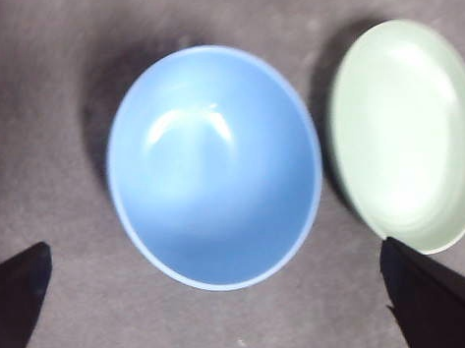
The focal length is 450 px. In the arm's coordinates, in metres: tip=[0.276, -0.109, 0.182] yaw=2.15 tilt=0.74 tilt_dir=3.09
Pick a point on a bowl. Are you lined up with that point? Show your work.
Bowl: at (213, 163)
Going straight down, the gripper lands at: (89, 248)
Offset right in the image ≈ 0.077 m
Offset up in the image ≈ 0.055 m
Image right, in the arm's axes = (cos(yaw), sin(yaw)) = (cos(2.15), sin(2.15)) = (-0.547, 0.837)
Image up, in the arm's axes = (-sin(yaw), cos(yaw)) = (-0.837, -0.547)
Move = offset right * image right + offset up * image up = 0.077 * (-0.547, 0.837) + 0.055 * (-0.837, -0.547) = (-0.088, 0.034) m
Target = tip + move = (0.276, -0.109) + (-0.088, 0.034) = (0.188, -0.075) m
Length of the move = sqrt((-0.088)^2 + 0.034^2) = 0.094 m
Lined up (within 0.02 m)? 0.094 >= 0.02, so no
